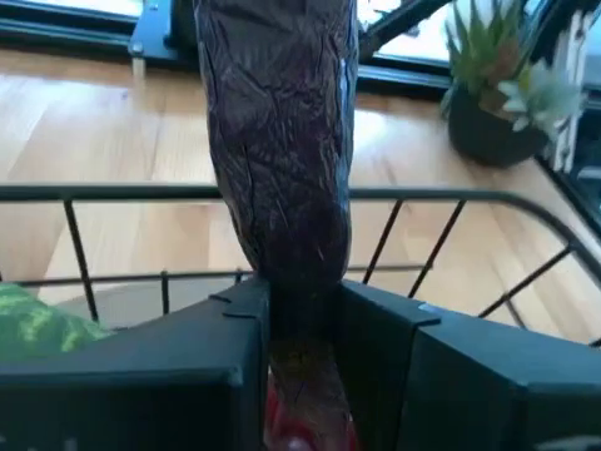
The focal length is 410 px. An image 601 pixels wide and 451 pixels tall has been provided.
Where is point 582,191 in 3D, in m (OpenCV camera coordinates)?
(0.283, -0.035, 0.426)

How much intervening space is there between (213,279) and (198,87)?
241mm

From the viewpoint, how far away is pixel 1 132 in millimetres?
305

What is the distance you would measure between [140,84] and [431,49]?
14.44 inches

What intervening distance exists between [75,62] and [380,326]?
17.58 inches

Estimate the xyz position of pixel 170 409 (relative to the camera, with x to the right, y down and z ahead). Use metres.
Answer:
(-0.013, 0.018, 0.038)

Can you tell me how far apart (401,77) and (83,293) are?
0.410 metres

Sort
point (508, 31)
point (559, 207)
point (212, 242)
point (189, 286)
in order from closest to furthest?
point (189, 286), point (212, 242), point (508, 31), point (559, 207)

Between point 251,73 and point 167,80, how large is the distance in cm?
36.6

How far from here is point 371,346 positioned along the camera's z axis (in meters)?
0.081

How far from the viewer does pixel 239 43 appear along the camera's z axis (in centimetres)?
8.3

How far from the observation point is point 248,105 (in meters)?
0.088

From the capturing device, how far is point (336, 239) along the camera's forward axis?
0.320ft

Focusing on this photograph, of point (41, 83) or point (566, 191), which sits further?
point (566, 191)

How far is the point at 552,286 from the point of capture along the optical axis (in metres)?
0.331

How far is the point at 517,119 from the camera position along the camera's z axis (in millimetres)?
368

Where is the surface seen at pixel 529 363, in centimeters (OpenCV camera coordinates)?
(2.7, 1.6, 5.0)

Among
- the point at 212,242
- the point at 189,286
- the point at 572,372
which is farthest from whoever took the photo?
the point at 212,242

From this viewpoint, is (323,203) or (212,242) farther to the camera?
(212,242)

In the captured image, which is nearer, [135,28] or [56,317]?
[56,317]

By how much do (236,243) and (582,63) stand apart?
1.343 ft

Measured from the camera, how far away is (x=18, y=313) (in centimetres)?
9.3

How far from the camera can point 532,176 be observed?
435mm
